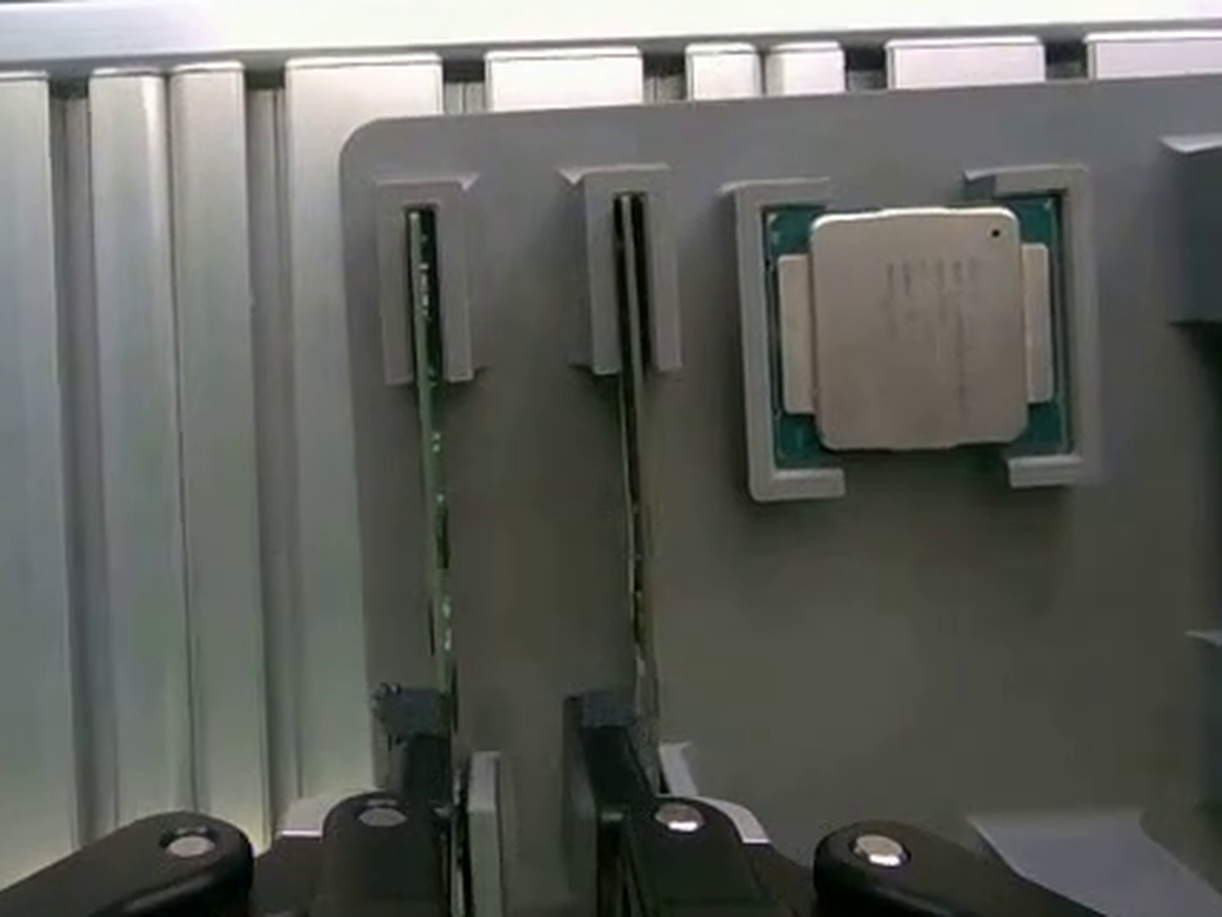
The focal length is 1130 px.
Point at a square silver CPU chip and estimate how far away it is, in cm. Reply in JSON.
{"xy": [915, 287], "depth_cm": 20.1}
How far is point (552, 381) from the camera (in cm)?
21.6
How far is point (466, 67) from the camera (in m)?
0.227
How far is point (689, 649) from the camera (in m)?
0.215
